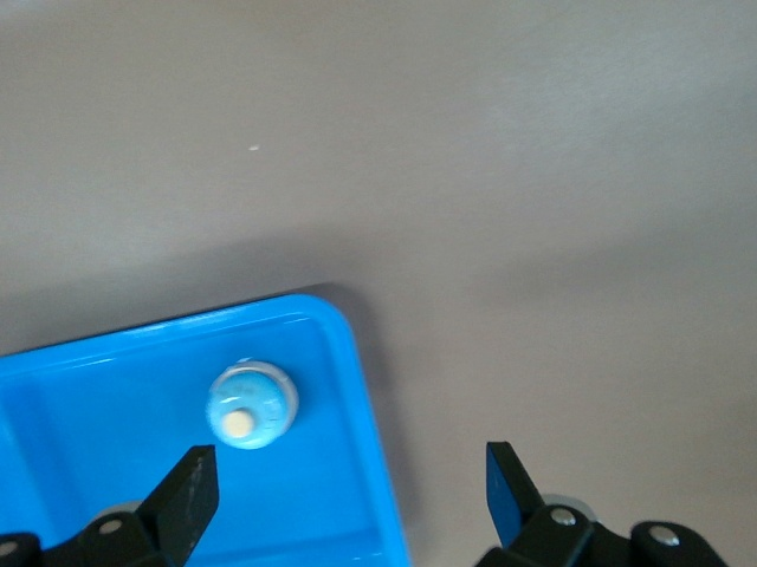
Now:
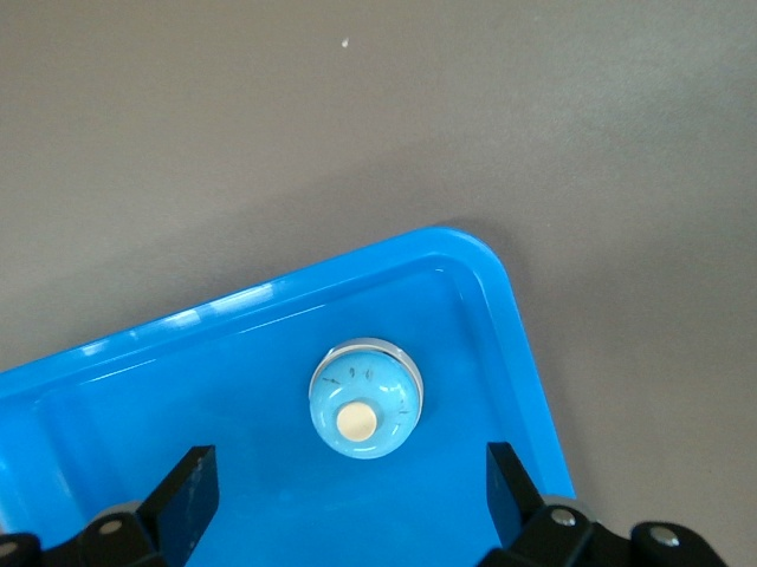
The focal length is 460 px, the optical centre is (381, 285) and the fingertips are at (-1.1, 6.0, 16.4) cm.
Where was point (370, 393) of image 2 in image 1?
[250, 405]
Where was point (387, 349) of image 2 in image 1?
[270, 371]
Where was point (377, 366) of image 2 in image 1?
[258, 386]
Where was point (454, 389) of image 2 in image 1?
[319, 403]
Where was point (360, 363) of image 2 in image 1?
[246, 382]
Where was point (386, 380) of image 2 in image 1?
[263, 396]
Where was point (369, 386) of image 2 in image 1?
[250, 400]
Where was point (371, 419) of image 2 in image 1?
[250, 423]
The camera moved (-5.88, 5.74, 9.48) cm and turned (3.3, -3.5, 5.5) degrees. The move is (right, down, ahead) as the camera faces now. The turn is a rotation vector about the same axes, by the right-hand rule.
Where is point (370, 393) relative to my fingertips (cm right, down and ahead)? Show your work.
In image 1: (250, 405)
Lens distortion: small
Corrected for the turn = (250, 405) rotated by (-3.3, 3.5, -5.5) degrees = (291, 443)
Parallax in x = 291 - 370 = -79 px
Pixels from centre = 291 - 381 = -90 px
Depth = (focal length * move right - pixels from centre * move ahead) / parallax = (460 * (-5.88) - (-90) * 9.48) / (-79) = (-2704.8 - (-853.2)) / (-79) = -1851.6 / (-79) = 23.4 cm
Right of the camera = (x - centre x) * depth / focal length = (370 - 381) * 23.4 / 460 = -0.6 cm
Down from the camera = (y - centre y) * depth / focal length = (393 - 285) * 23.4 / 460 = 5.5 cm
From the fingertips = (right, down, depth) - fingertips = (-0.6, 5.5, 23.4) - (-1.1, 6.0, 16.4) = (0.5, -0.5, 7.0) cm
If I closed now, would that point be between the fingertips? no
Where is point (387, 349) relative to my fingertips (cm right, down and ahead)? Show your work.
In image 1: (270, 371)
Lens distortion: small
Corrected for the turn = (270, 371) rotated by (-3.3, 3.5, -5.5) degrees = (308, 406)
Parallax in x = 308 - 387 = -79 px
Pixels from centre = 308 - 381 = -73 px
Depth = (focal length * move right - pixels from centre * move ahead) / parallax = (460 * (-5.88) - (-73) * 9.48) / (-79) = (-2704.8 - (-692.04)) / (-79) = -2012.76 / (-79) = 25.5 cm
Right of the camera = (x - centre x) * depth / focal length = (387 - 381) * 25.5 / 460 = 0.3 cm
Down from the camera = (y - centre y) * depth / focal length = (349 - 285) * 25.5 / 460 = 3.5 cm
From the fingertips = (right, down, depth) - fingertips = (0.3, 3.5, 25.5) - (-1.1, 6.0, 16.4) = (1.4, -2.5, 9.1) cm
If I closed now, would that point be between the fingertips? no
